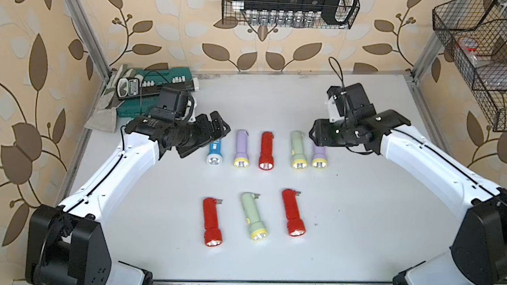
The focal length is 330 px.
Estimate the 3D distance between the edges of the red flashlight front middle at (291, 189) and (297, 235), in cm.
12.3
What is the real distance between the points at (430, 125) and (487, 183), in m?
0.69
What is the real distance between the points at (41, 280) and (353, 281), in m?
0.68
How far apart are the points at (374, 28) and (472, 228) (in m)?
0.80
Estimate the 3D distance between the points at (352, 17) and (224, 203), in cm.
61.8
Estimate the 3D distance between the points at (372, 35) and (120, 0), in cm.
84.3
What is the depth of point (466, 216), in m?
0.44
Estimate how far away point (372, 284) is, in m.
0.79
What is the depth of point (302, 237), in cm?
84.8
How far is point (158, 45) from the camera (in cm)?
116.8
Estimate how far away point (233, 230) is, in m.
0.86
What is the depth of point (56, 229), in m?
0.47
